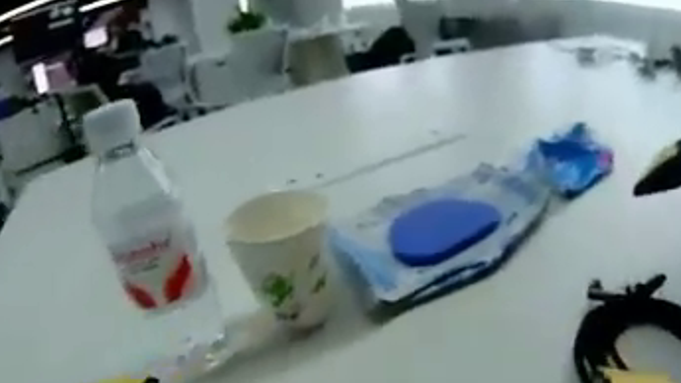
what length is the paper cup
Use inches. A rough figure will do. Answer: 4 in.
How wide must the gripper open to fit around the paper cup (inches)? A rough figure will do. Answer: 2 in.
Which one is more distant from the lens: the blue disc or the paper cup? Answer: The blue disc.
